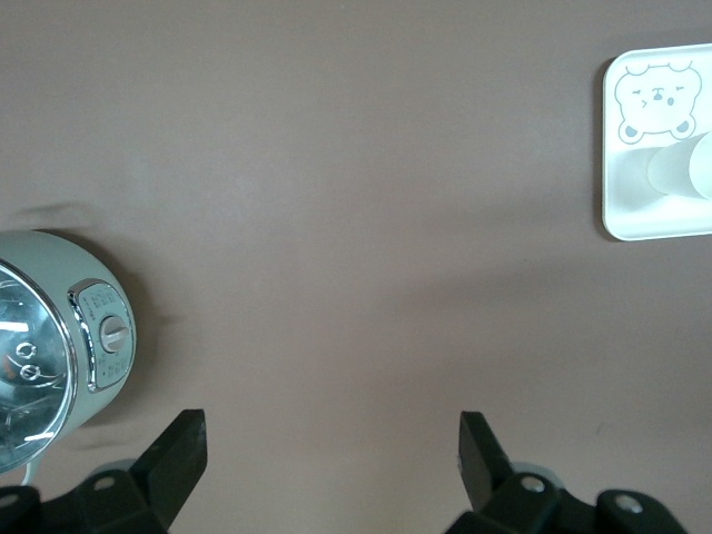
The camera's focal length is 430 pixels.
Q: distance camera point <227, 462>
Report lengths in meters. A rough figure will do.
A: I'd say 0.59 meters.
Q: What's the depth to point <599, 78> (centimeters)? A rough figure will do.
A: Close to 51 centimeters.
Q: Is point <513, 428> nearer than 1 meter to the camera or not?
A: Yes.
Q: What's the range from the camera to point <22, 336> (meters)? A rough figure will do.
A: That's 0.46 meters.
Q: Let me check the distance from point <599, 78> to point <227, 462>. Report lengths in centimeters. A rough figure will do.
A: It's about 68 centimeters.
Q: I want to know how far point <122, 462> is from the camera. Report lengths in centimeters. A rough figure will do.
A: Depth: 57 centimeters.
